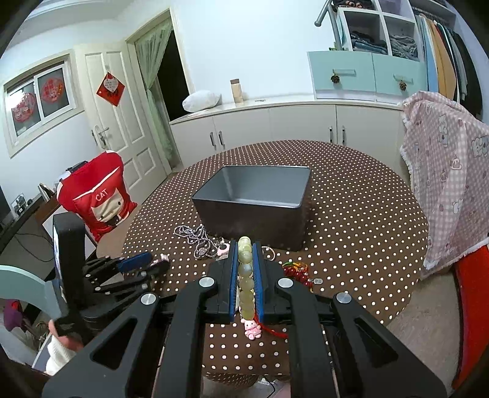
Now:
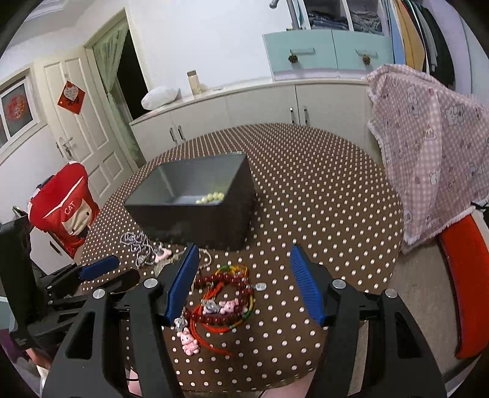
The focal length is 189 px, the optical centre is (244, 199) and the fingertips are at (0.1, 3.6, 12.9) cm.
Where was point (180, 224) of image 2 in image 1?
[245, 222]
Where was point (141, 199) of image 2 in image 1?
[208, 195]
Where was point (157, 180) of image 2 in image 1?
[221, 180]
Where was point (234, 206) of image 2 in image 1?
[303, 212]
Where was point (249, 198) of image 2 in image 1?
[308, 207]
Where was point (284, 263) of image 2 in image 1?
[336, 264]
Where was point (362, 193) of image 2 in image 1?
[397, 213]
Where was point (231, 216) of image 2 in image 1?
[301, 220]
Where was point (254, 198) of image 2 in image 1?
[310, 208]
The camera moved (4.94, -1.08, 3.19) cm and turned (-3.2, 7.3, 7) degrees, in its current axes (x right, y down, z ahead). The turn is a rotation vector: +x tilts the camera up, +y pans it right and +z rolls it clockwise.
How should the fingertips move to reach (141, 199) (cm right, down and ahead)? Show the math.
Same point in image 1: (208, 195)
Lens distortion: too large to triangulate
Depth ≈ 22.7 cm
Right of the camera ≈ -13.8 cm
Down from the camera ≈ -0.1 cm
From the fingertips = (right, down, depth) - fingertips = (-13.8, -0.1, 22.7) - (0.1, 3.6, 12.9) = (-13.9, -3.7, 9.8) cm
If I closed now, would that point be between the fingertips? no
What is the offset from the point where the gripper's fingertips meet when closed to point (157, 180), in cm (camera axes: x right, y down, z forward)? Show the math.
Same point in image 1: (221, 180)
Lens distortion: too large to triangulate
Depth ≈ 25.8 cm
Right of the camera ≈ -12.8 cm
Down from the camera ≈ -2.9 cm
From the fingertips = (right, down, depth) - fingertips = (-12.8, -2.9, 25.8) - (0.1, 3.6, 12.9) = (-12.9, -6.5, 12.9) cm
If I closed now, would that point be between the fingertips? no
